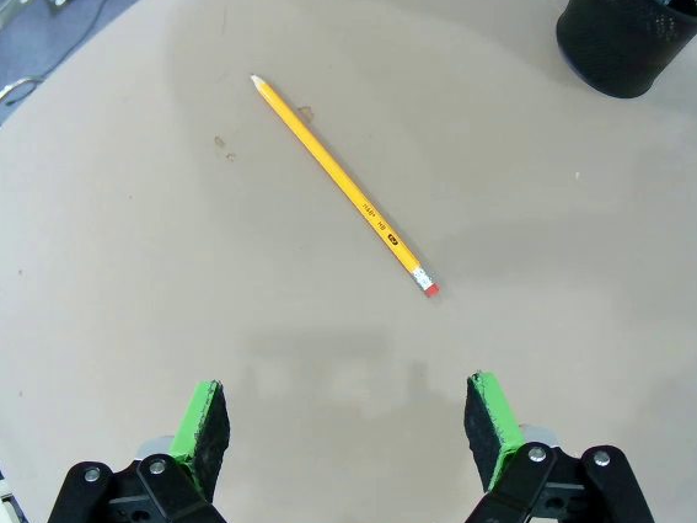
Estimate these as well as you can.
What's the z-distance of the surface at (355,128) from the camera?

Roughly 26.1 cm from the viewpoint.

So is the yellow pencil seen at (343,187) further from the camera than 10 cm, would you say?

yes

Tell me whether the surface at (333,139) is closer to the camera than the surface at (167,516).

no

What's the straight distance from the yellow pencil seen at (343,187) over to the surface at (178,207)?

My estimate is 10.6 cm.

Tell me the distance from the viewpoint to the surface at (561,16).

24.9 cm, roughly.

